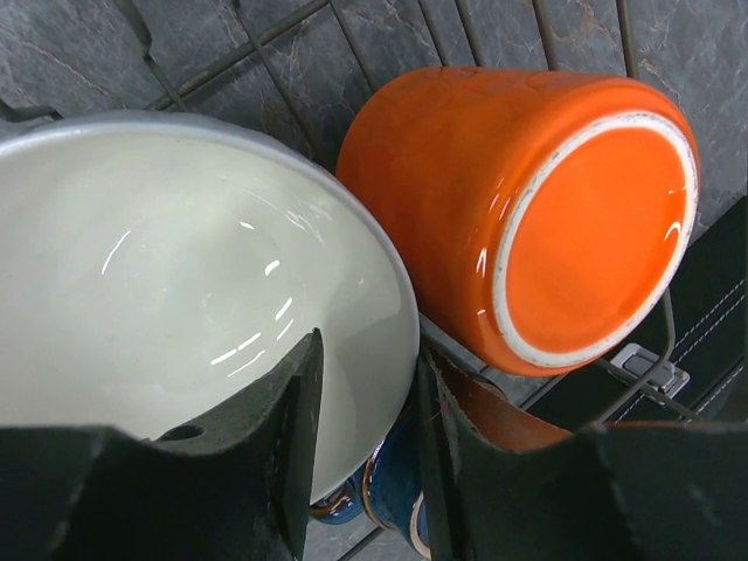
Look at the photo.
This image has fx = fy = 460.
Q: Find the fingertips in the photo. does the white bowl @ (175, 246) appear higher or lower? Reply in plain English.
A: In the photo, the white bowl @ (175, 246) appears higher than the fingertips.
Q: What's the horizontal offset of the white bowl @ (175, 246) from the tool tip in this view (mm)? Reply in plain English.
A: Relative to the jaws, the side-to-side position of the white bowl @ (175, 246) is 60 mm to the left.
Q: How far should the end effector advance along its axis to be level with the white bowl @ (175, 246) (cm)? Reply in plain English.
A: Along the gripper's pointing direction, the white bowl @ (175, 246) lies ahead of the fingertips by 2.2 cm.
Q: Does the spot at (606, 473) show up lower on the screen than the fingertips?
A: Yes.
